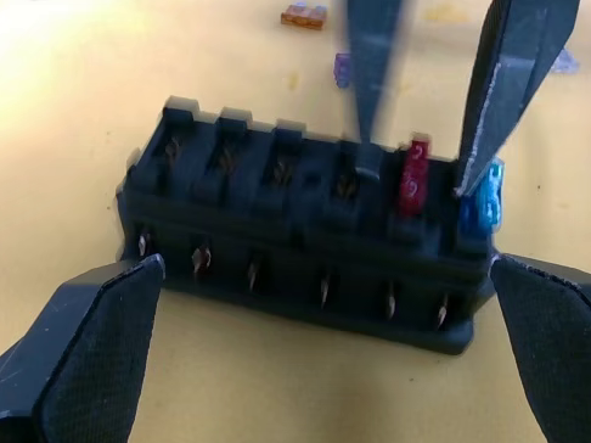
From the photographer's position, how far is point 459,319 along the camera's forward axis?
0.415 feet

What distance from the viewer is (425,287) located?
4.80 inches

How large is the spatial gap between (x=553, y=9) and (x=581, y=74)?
12.7 centimetres

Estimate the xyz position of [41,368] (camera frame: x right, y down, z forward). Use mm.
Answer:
(-32, 19, 59)

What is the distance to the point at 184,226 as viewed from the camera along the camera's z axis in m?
0.128

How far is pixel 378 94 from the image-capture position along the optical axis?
0.418 ft

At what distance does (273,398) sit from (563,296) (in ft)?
0.243

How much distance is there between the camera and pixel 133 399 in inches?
3.29

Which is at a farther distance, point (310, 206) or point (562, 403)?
point (310, 206)

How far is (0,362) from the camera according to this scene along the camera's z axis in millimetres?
61

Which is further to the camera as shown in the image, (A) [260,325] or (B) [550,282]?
(A) [260,325]

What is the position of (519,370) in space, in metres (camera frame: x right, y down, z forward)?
(0.043, 0.029, 0.092)

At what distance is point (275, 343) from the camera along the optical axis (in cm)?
13.2

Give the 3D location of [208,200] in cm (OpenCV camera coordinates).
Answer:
(-2.2, -0.6, 12.2)

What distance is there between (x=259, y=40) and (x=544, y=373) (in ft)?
0.616

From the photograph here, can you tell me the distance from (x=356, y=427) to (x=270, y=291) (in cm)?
4.2

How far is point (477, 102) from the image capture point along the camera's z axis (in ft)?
0.381

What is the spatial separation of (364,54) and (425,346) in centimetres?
7.8

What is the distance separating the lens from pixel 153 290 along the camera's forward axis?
0.097 meters

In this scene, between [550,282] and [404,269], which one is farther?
[404,269]

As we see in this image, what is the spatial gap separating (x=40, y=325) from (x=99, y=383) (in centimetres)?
1.2
